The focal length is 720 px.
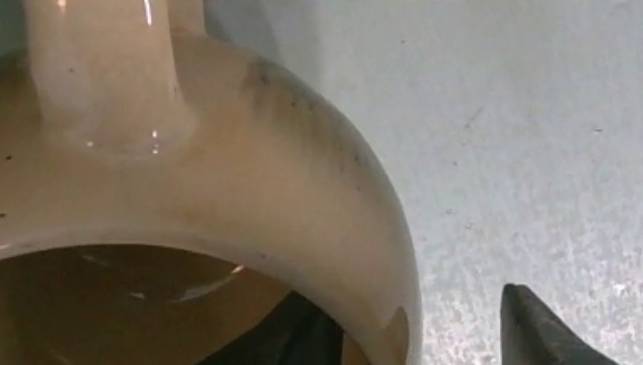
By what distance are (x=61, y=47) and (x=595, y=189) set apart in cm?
16.0

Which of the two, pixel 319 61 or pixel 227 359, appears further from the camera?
pixel 319 61

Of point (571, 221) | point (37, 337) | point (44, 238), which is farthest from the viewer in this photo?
point (571, 221)

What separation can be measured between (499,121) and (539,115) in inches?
0.45

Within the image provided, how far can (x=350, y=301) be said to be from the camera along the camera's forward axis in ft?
0.338

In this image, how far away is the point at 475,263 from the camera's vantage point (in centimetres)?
21.4

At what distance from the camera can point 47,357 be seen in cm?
16.5

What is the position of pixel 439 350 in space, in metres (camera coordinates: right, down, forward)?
(0.038, 0.055, 0.230)

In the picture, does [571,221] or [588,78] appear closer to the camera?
[588,78]

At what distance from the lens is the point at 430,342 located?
228mm

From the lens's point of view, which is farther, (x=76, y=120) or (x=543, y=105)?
(x=543, y=105)

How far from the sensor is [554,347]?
3.89 inches

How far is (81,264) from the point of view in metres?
0.188

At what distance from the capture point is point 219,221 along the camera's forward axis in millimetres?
97

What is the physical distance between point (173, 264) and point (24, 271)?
34 mm

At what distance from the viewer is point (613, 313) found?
232 mm

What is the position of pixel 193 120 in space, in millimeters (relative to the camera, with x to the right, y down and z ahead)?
(-17, -9, 105)

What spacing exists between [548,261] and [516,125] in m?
0.050

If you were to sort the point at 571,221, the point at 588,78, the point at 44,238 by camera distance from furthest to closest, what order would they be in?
1. the point at 571,221
2. the point at 588,78
3. the point at 44,238

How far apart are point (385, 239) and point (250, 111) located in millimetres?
29

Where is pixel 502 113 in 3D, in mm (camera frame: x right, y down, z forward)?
(49, -19, 191)

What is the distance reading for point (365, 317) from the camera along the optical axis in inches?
4.11

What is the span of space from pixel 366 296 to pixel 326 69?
0.087m
